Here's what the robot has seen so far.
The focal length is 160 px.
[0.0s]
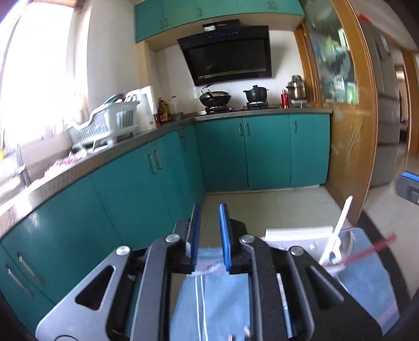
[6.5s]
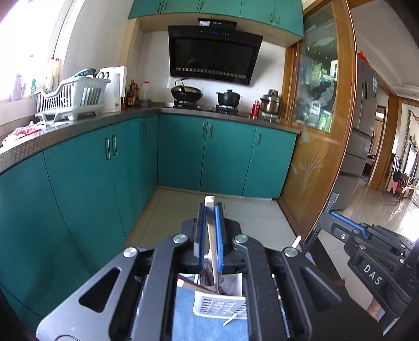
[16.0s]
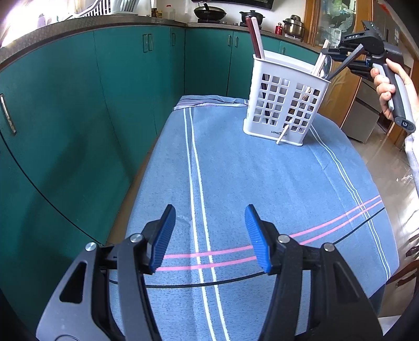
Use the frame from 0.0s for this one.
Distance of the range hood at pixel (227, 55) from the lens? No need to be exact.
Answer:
136 centimeters or so.
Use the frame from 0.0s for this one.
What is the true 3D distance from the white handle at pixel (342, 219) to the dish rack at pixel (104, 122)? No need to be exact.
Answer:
My estimate is 81 centimeters.
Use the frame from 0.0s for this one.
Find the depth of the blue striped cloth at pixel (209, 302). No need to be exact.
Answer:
I'd estimate 26 centimeters.
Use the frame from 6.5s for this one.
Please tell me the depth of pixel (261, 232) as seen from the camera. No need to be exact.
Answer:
Around 117 centimeters.
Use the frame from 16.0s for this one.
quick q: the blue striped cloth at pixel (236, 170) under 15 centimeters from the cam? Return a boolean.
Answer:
false
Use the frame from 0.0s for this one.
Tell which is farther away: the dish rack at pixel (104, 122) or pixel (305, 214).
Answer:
I'd go with pixel (305, 214).
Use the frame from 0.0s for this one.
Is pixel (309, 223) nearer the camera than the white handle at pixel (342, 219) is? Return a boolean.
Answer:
false
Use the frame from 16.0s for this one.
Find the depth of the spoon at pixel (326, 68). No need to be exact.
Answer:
I'd say 19 centimeters.
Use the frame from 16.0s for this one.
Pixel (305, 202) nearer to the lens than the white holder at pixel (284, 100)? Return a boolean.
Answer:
true
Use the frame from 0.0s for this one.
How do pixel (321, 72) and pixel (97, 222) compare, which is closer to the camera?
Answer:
Pixel (97, 222) is the nearer one.
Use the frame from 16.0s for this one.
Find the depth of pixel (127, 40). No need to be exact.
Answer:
44 centimeters from the camera.
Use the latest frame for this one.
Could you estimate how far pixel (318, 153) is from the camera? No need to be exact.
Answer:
Estimated at 30 centimeters.
